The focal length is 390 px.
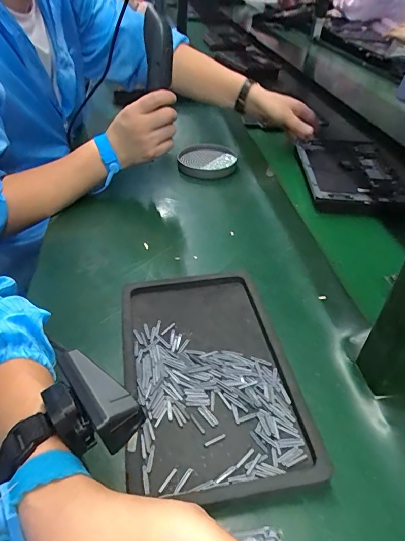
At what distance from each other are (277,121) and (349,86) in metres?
0.634

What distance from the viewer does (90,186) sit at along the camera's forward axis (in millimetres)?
628

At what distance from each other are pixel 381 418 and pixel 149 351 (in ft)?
0.736

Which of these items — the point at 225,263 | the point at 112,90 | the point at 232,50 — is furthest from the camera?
the point at 232,50

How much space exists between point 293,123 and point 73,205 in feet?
1.475

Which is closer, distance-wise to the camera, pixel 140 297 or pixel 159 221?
pixel 140 297

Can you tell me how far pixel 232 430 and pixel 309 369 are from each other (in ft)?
0.358

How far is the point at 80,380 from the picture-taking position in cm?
24.5

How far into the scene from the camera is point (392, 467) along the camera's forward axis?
0.312 meters

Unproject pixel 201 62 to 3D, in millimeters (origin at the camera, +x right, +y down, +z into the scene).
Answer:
(-3, -425, 789)

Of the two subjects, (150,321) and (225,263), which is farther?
(225,263)

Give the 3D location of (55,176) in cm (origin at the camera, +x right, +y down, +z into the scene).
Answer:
(-23.6, -15.0, 61.8)

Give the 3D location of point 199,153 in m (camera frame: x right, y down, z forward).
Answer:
(-0.006, -0.230, 0.757)

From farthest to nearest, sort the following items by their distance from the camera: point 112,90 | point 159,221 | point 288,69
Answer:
point 288,69
point 112,90
point 159,221

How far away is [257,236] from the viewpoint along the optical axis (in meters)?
0.570

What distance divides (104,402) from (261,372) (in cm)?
17.9

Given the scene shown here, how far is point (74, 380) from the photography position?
0.245 m

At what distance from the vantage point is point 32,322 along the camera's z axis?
30.5cm

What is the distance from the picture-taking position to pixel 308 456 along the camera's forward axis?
1.015 ft

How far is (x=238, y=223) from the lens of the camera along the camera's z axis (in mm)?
597

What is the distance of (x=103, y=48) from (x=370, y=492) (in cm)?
84.4

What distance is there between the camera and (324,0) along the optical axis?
5.583 ft

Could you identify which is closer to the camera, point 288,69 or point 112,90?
point 112,90
